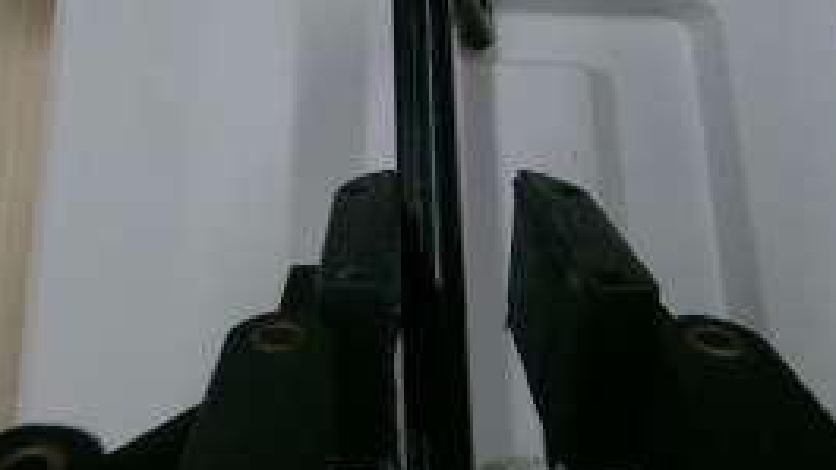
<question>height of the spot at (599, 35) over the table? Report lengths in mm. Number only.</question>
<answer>135</answer>
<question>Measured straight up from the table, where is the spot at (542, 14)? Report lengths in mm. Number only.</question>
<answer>135</answer>
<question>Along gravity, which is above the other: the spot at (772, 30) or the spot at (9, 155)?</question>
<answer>spot at (772, 30)</answer>
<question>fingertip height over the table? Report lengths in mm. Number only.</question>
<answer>169</answer>
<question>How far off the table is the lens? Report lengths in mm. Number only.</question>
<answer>278</answer>
